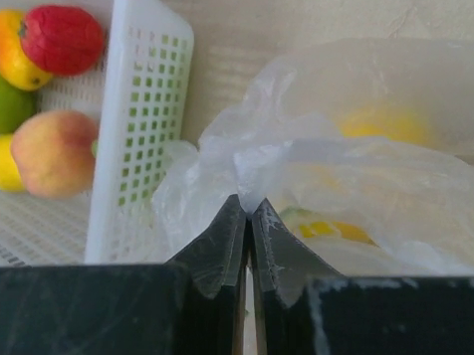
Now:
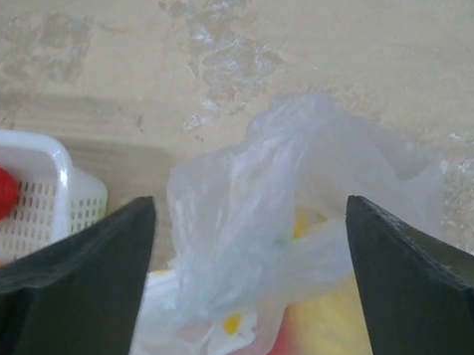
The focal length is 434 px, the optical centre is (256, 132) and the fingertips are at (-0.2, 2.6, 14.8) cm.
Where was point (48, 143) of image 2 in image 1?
out of view
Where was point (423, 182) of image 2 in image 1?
out of view
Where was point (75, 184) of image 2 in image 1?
[139, 7]
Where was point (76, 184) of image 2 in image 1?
[142, 8]
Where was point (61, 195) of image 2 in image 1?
[117, 17]
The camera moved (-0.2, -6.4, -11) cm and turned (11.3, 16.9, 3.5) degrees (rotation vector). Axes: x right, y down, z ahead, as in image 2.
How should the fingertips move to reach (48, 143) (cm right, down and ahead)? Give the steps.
In image 1: out of view, so can't triangulate
Depth ≈ 34.5 cm
Right of the camera ≈ -16.7 cm
Down from the camera ≈ 0.9 cm
From the fingertips = (right, down, depth) − fingertips = (-16.7, 0.9, 34.5) − (-0.2, 2.6, 14.8) = (-16.5, -1.7, 19.7) cm
Would the fingertips close on that exact spot? no
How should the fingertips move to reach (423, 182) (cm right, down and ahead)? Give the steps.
In image 1: out of view, so can't triangulate
Depth ≈ 33.6 cm
Right of the camera ≈ 13.1 cm
Down from the camera ≈ 3.9 cm
From the fingertips = (right, down, depth) − fingertips = (13.1, 3.9, 33.6) − (-0.2, 2.6, 14.8) = (13.3, 1.3, 18.8) cm
Would the fingertips close on that exact spot? no
